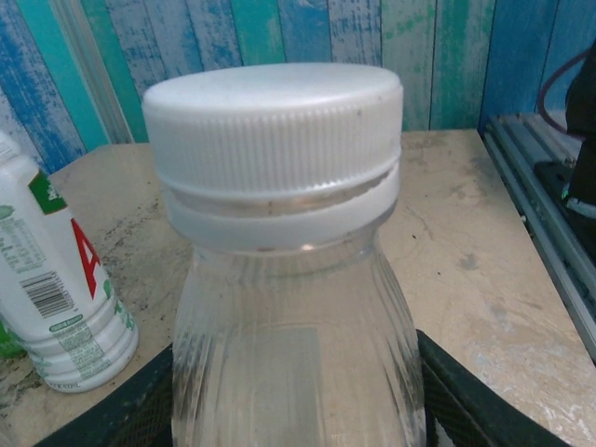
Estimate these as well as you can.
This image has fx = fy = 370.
At what distance from the camera does the spot at pixel [1, 225] appear? Give it in centimetres. Just the number. -> 18.2
What distance is the spot at pixel [489, 121] from the camera at? Give it in centimetres. Just the number. -> 60.4
Report the depth value at the white cap at [275, 121]. Give it in centimetres. Just the number. -> 4.1
Work out how far the white cap at [275, 121] is from the spot at pixel [204, 350]. Give it in centimetres. Just the number. -> 4.1
For this photo, is the spot at pixel [50, 226] or the spot at pixel [455, 183] closer to the camera? -> spot at pixel [50, 226]
Along the viewing direction, how far away is the spot at pixel [164, 299]? Give it in centimetres. Just the number. -> 32.3
